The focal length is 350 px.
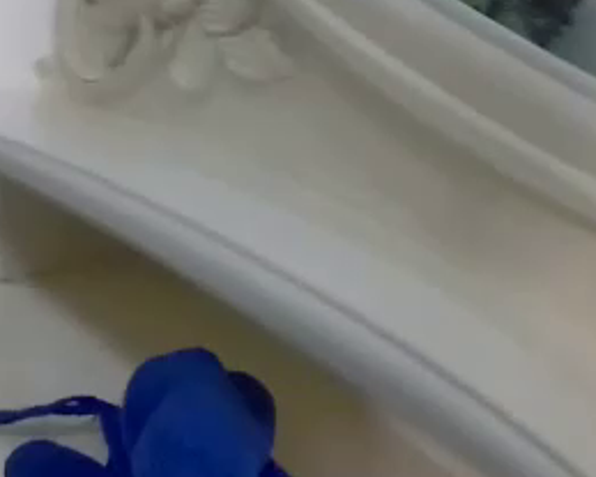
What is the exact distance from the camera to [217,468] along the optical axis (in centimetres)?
7.4

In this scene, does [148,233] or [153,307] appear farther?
[153,307]

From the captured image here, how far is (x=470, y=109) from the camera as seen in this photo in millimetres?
146

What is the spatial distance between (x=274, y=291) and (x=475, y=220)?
121 millimetres

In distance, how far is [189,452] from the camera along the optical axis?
0.074 meters

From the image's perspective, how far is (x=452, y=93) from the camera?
148mm

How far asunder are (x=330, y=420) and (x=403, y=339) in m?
0.107

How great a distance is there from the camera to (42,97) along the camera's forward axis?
264 millimetres

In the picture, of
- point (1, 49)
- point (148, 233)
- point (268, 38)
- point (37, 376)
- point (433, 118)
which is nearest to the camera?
point (148, 233)

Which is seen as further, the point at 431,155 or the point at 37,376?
the point at 431,155

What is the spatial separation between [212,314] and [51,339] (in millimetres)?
95

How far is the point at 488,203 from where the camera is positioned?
0.157m

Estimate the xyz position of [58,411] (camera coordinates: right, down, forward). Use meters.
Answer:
(-0.089, 0.064, 0.099)

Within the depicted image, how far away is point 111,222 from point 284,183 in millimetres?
120

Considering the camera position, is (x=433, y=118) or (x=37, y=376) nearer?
(x=37, y=376)

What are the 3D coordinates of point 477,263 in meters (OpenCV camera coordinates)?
(0.082, 0.009, 0.162)

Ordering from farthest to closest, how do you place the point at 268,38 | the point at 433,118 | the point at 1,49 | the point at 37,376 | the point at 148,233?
the point at 1,49
the point at 268,38
the point at 433,118
the point at 37,376
the point at 148,233

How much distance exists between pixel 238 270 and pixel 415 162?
0.120 metres

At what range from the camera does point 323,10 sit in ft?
0.521

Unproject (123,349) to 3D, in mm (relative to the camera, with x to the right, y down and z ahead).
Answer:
(-85, 53, 149)

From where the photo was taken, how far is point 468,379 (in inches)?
2.91

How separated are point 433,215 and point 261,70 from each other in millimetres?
114

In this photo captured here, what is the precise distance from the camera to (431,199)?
6.59 inches
